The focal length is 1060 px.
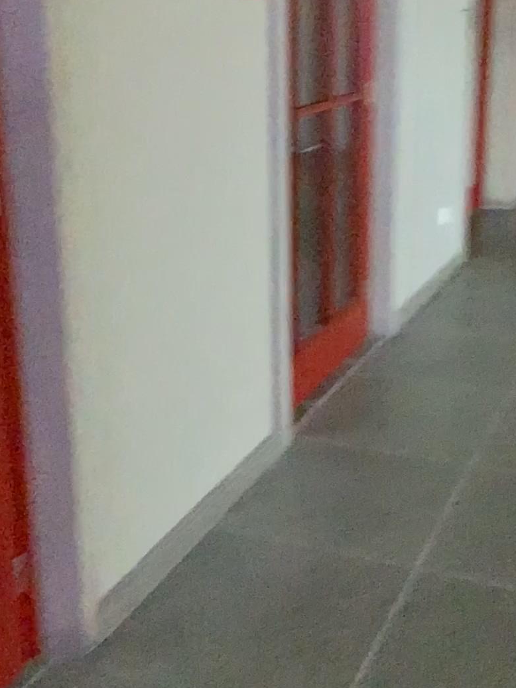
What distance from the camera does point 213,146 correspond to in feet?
10.0

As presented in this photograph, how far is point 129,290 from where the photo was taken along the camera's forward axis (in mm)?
2694

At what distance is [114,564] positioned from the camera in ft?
9.15

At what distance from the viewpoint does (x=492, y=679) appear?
8.04 feet

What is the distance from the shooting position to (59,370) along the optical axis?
240cm

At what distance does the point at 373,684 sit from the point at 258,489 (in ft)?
3.38

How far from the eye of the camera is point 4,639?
97.0 inches

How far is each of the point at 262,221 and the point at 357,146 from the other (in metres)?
1.14

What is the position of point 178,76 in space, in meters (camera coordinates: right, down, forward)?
(-0.21, -0.71, 2.79)

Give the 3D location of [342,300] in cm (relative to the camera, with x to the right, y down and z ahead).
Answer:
(36, -18, 449)

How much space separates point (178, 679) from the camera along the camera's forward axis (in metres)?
2.48

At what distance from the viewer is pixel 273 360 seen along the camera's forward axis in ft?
12.0

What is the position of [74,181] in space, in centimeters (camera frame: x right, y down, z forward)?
(-41, -37, 239)

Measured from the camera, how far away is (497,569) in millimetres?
2887

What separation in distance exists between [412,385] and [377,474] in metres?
0.82
